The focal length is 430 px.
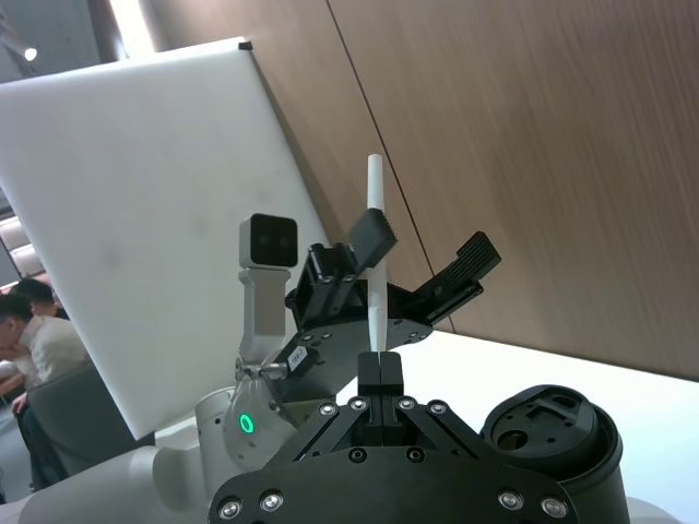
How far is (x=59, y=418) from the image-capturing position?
1.567 metres

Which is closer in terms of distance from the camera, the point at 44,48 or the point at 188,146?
the point at 188,146

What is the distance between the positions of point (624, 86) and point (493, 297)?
1.058 ft

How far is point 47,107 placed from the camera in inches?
28.30

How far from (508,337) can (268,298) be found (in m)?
0.412

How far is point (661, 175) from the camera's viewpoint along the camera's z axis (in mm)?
354

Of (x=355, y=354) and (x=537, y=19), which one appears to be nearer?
(x=355, y=354)

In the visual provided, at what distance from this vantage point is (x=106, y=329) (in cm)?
76.0

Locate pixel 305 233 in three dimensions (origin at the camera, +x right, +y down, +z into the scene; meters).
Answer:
(-0.101, -0.064, 0.942)

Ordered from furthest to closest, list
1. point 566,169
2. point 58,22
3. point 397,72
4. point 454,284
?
point 58,22
point 397,72
point 566,169
point 454,284

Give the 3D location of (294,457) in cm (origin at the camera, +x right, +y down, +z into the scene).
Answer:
(-1.7, 5.9, 12.8)

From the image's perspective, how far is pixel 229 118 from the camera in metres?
0.865

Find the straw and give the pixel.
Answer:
[376,183]

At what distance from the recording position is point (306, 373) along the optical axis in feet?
0.791

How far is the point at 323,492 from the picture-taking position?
103 millimetres

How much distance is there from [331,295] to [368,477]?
0.311ft

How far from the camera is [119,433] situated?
1.665m

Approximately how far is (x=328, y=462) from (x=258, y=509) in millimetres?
21
